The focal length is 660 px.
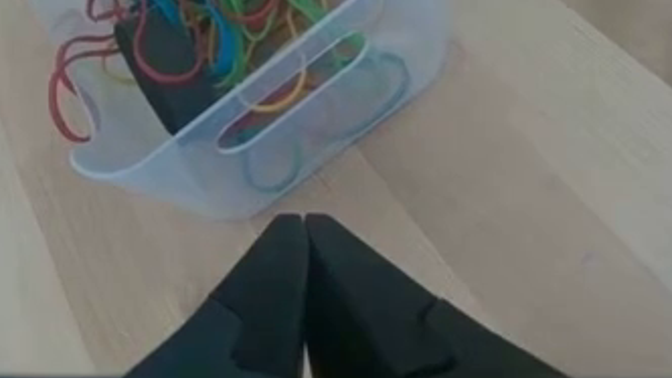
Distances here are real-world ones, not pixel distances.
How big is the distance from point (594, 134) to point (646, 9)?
1.96 inches

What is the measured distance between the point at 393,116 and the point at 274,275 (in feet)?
0.604

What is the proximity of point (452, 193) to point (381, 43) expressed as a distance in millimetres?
61

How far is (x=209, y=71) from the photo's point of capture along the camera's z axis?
0.260 metres

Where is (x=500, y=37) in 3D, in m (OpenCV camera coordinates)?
(0.061, -0.057, 0.256)

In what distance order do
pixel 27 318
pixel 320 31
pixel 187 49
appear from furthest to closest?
pixel 27 318 → pixel 187 49 → pixel 320 31

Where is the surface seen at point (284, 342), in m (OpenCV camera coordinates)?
(-0.005, 0.015, 0.066)

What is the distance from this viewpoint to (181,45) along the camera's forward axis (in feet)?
0.857

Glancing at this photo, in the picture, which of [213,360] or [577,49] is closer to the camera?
[213,360]

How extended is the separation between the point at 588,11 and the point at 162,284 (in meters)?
0.192

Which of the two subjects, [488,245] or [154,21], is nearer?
[488,245]

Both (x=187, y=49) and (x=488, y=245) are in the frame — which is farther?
(x=187, y=49)

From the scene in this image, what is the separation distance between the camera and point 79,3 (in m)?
0.342

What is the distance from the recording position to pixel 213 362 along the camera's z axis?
2.42 inches

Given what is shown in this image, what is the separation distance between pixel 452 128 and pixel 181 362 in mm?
201

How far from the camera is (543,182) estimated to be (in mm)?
233

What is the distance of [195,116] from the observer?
0.839 ft

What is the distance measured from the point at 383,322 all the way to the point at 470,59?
0.200 meters

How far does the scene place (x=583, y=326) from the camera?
216mm

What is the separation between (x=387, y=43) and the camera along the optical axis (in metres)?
0.217

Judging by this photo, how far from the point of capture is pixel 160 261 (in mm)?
272

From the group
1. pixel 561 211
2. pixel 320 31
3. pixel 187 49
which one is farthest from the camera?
pixel 187 49

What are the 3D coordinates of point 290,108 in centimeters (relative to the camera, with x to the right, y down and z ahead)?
(-1.5, -2.7, 21.6)
